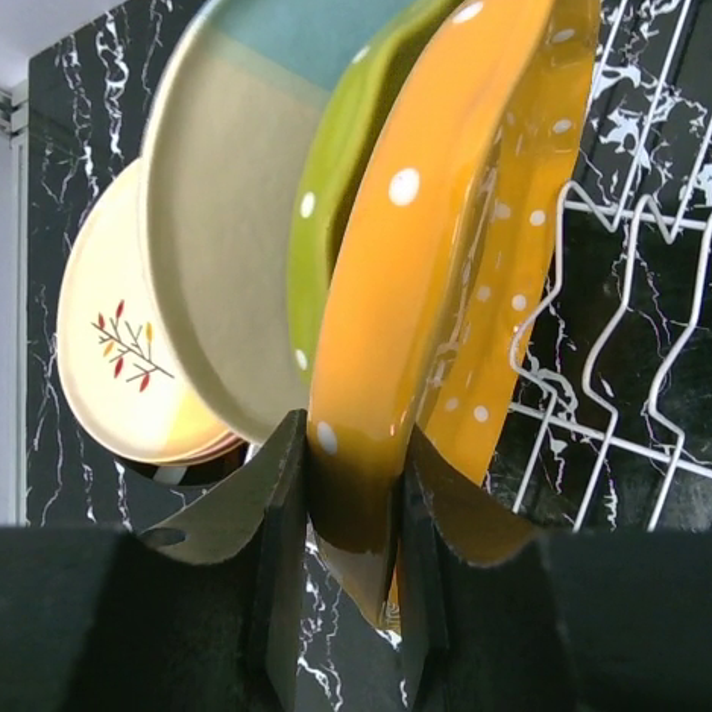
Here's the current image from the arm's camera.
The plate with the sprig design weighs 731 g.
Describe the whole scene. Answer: A dark gripper holds a glossy dish with white dots beside several other plates standing on edge. A white wire rack stands to the right, and a pale plate with a sprig design lies to the left. Everything is above a black surface with white marble-like veins.
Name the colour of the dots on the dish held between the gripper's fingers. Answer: White
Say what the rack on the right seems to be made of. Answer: It seems to be made of white-coated metal wire.
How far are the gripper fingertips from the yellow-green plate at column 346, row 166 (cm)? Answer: 7.1 centimetres
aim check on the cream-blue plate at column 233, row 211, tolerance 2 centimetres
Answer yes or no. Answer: No
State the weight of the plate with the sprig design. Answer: 731 g
